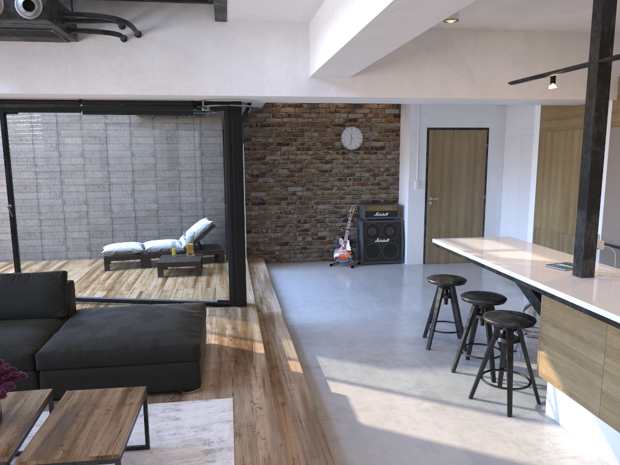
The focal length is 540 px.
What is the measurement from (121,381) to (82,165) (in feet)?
9.59

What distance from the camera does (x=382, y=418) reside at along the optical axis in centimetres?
359

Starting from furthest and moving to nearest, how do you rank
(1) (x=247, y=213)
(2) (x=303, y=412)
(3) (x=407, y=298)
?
(1) (x=247, y=213) → (3) (x=407, y=298) → (2) (x=303, y=412)

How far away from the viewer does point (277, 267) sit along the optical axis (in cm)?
831

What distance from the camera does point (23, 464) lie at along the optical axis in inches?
84.1

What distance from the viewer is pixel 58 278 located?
13.2ft

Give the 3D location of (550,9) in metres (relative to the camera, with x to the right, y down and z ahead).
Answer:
(1.89, -1.83, 4.24)

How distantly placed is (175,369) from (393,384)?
1.67m

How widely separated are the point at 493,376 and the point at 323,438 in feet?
5.47

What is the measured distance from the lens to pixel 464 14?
4372mm

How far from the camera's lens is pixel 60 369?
3383mm

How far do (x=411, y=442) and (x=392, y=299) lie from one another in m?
3.27

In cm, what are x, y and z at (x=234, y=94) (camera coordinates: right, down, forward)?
(-66, -127, 468)

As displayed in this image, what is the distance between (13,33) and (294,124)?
15.5ft

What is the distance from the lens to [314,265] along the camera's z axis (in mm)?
8475

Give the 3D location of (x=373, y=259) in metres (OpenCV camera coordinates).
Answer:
(1.01, 0.30, 8.50)

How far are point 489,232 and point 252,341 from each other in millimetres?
5418

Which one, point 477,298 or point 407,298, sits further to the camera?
point 407,298

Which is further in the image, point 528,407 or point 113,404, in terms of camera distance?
point 528,407

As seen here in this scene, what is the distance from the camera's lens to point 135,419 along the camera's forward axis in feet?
8.28

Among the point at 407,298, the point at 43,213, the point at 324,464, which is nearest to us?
the point at 324,464

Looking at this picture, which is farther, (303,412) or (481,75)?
(481,75)

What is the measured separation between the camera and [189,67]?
4.58 metres
